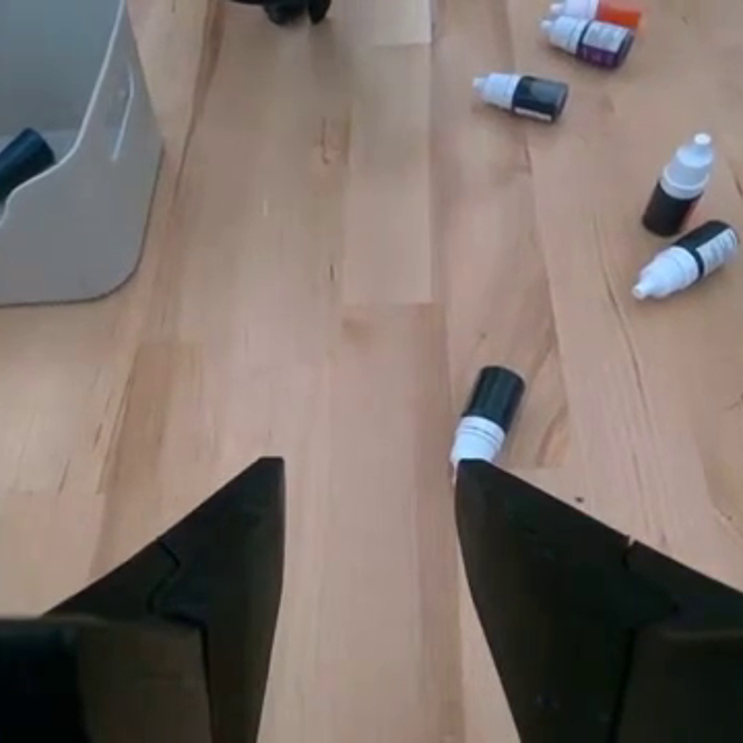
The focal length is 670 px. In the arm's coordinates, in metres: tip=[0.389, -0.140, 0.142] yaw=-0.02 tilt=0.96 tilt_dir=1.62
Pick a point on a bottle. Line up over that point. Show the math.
Bottle: pixel (488, 413)
Spot straight below the gripper: (381, 675)
Gap right in the picture ≈ 0.045 m
Gap up in the picture ≈ 0.087 m
Picture right, in the arm's axes = (cos(yaw), sin(yaw)) = (cos(-0.02), sin(-0.02)) = (1.000, -0.020)
Picture up, in the arm's axes = (-sin(yaw), cos(yaw)) = (0.020, 1.000)
Move = gap right × picture right + gap up × picture up = 0.045 × (1.000, -0.020) + 0.087 × (0.020, 1.000) = (0.047, 0.086) m
Goal = tip + move = (0.389, -0.140) + (0.047, 0.086) = (0.436, -0.054) m
Length of the move = √(0.047² + 0.086²) = 0.098 m
Lined up to begin with (within 0.02 m)? 0.098 ≥ 0.02, so no
